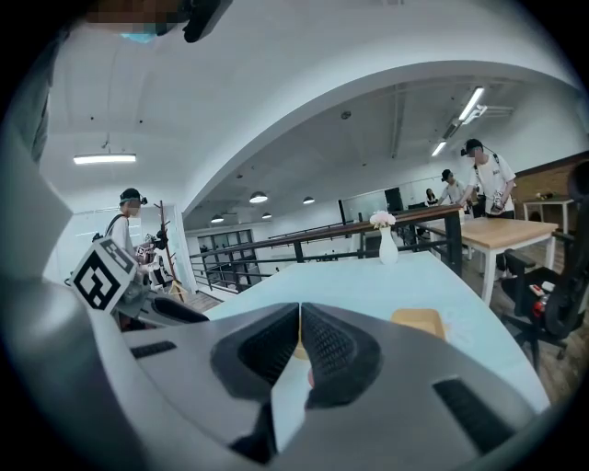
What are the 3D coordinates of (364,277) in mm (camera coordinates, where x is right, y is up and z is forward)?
(304, -201, 600)

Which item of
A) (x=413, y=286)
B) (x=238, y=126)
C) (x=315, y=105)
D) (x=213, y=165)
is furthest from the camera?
(x=213, y=165)

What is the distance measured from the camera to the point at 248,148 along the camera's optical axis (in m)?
1.475

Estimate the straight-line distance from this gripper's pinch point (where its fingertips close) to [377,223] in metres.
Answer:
0.703

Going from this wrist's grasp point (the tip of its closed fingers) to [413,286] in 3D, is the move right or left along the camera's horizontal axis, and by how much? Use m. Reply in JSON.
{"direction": "right", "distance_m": 0.414}

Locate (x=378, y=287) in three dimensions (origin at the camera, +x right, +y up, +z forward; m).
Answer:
(0.305, -0.205, 0.476)

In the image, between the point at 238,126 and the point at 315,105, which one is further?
the point at 238,126

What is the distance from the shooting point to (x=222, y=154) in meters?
1.725

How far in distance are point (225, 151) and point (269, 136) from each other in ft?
2.623

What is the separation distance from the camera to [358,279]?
599 millimetres

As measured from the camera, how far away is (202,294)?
9.228ft

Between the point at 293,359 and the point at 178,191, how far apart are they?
4293 millimetres

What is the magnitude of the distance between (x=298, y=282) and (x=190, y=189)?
3.274 m

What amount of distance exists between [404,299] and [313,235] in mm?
866

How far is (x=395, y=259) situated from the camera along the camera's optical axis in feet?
2.116

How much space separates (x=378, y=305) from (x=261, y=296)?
50.7 cm

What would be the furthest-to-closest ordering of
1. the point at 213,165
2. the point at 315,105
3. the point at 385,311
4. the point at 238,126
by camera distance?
the point at 213,165
the point at 238,126
the point at 315,105
the point at 385,311

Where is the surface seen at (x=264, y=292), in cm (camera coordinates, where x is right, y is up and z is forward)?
(-18.1, -29.9, 67.9)

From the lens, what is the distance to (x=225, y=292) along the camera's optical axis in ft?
8.196

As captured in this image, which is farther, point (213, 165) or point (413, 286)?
point (213, 165)

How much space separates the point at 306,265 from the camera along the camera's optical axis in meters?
1.031

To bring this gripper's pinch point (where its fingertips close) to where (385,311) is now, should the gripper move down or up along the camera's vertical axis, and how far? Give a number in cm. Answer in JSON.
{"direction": "down", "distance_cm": 17.0}

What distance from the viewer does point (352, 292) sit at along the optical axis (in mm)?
495

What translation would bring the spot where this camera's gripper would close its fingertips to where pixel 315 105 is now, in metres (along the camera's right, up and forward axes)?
(0.150, 1.234, 0.893)

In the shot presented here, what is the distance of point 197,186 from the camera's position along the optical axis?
2305 millimetres

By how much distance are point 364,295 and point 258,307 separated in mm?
418

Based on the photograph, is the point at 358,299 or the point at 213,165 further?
the point at 213,165
